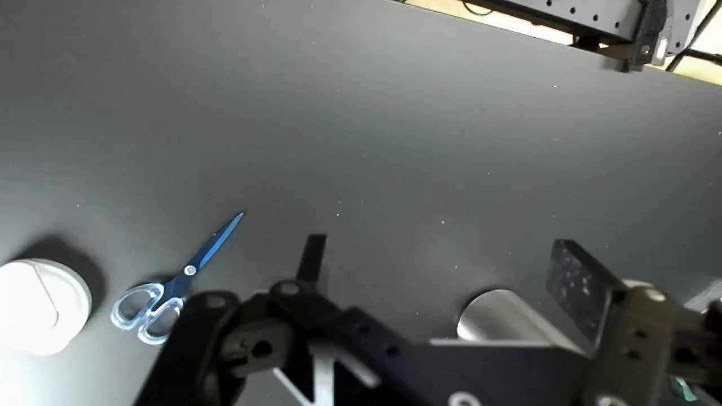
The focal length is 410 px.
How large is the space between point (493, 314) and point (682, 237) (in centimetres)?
30.9

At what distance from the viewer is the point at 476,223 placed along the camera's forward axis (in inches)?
18.79

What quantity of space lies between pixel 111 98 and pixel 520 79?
395 mm

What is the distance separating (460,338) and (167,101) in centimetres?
40.7

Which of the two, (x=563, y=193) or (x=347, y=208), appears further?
(x=563, y=193)

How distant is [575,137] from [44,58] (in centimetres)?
52.4

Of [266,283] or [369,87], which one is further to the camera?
[266,283]

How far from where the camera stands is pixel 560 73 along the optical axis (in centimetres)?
45.1

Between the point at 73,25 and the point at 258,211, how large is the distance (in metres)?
0.21

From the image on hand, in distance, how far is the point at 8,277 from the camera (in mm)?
359

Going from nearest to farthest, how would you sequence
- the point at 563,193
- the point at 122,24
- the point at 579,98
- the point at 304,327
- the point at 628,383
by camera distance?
the point at 628,383, the point at 304,327, the point at 122,24, the point at 579,98, the point at 563,193

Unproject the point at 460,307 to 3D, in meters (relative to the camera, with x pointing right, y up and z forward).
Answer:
(0.118, -0.124, 0.504)

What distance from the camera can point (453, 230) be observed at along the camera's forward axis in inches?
18.60

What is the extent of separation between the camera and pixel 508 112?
449 mm

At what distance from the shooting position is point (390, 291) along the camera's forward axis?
474mm

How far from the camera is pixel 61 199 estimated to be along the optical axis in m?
0.37

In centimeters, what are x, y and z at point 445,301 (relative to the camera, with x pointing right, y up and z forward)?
(9.9, -11.6, 49.6)

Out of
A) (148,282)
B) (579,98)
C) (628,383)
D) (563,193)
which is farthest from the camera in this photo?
(563,193)

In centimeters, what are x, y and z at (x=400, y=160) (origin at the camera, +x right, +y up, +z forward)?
(3.9, 4.7, 43.3)

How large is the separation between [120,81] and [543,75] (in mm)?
413

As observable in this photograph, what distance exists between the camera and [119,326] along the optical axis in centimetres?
40.3

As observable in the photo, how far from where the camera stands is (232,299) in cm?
11.0
